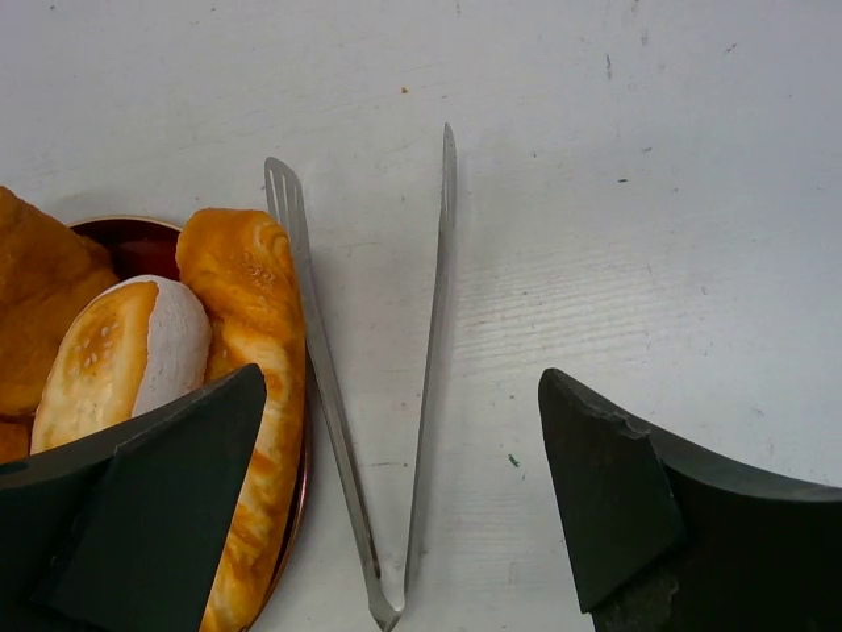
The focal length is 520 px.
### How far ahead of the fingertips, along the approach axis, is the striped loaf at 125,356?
54 millimetres

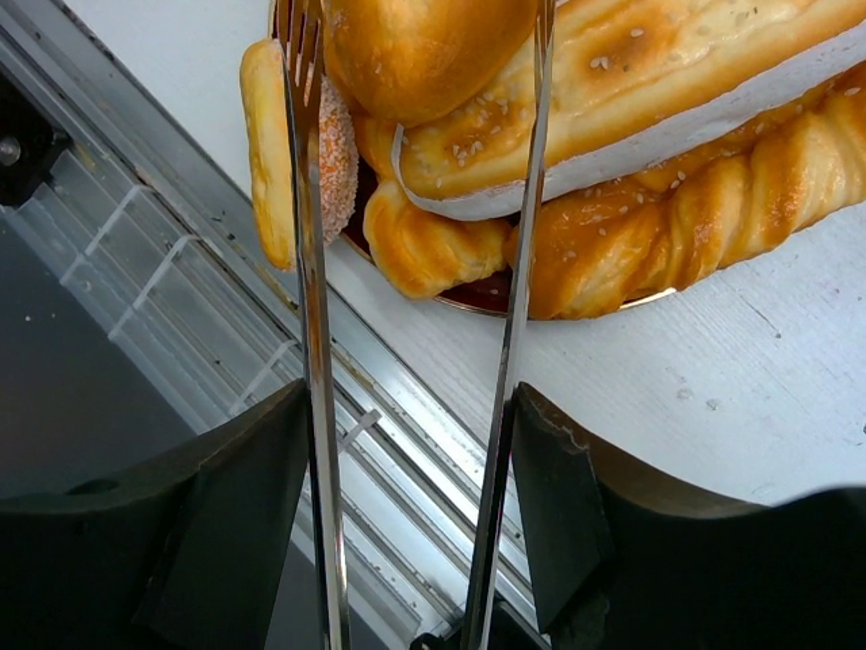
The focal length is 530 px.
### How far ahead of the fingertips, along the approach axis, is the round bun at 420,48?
111 millimetres

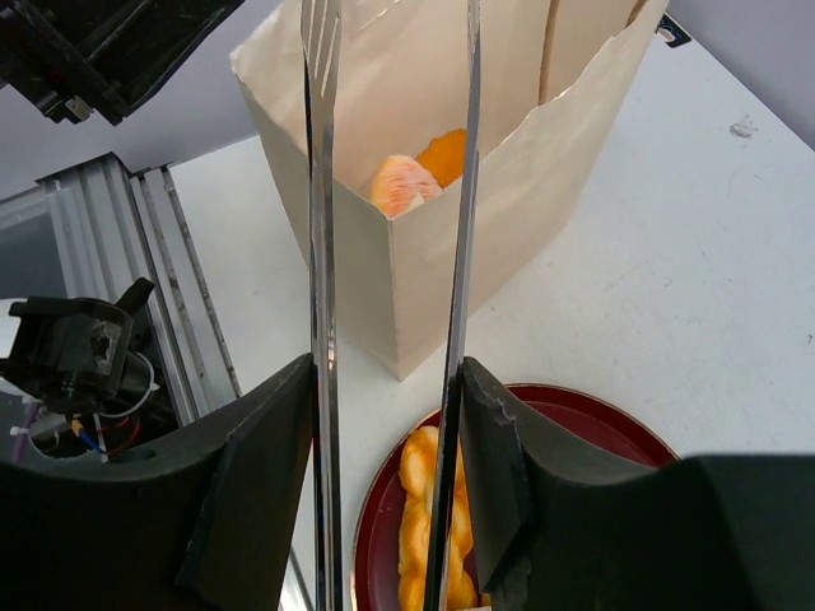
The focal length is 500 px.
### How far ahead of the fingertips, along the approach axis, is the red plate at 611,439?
115 millimetres

